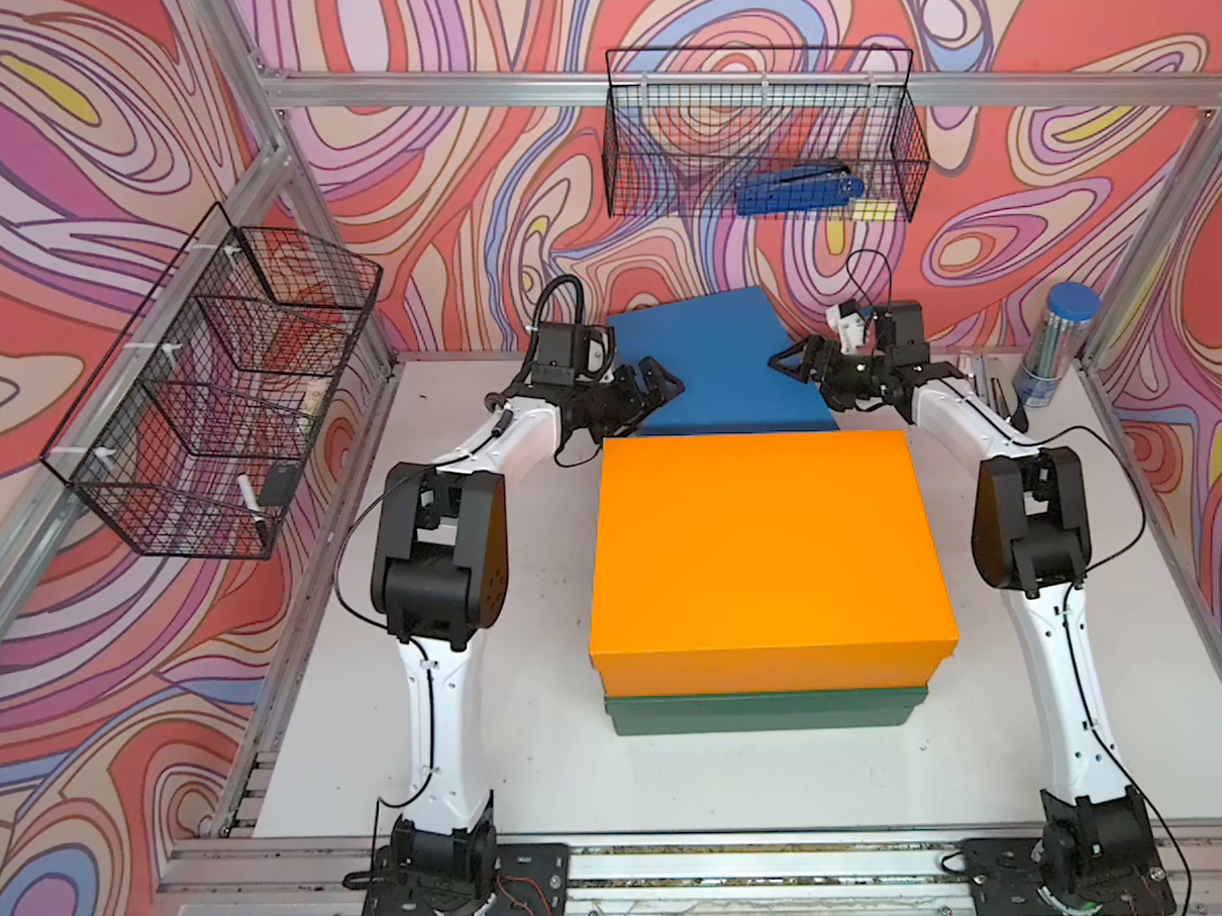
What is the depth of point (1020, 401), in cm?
113.3
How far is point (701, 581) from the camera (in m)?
0.709
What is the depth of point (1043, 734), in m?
0.697
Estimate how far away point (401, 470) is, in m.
0.590
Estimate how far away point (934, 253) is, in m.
1.133
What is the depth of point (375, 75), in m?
0.893
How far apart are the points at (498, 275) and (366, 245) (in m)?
0.192
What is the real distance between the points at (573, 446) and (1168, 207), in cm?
88.0
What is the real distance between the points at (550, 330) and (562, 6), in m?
0.386
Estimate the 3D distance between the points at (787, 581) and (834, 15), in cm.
66.2
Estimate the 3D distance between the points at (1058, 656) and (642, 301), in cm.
77.7
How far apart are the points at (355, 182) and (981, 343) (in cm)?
100.4
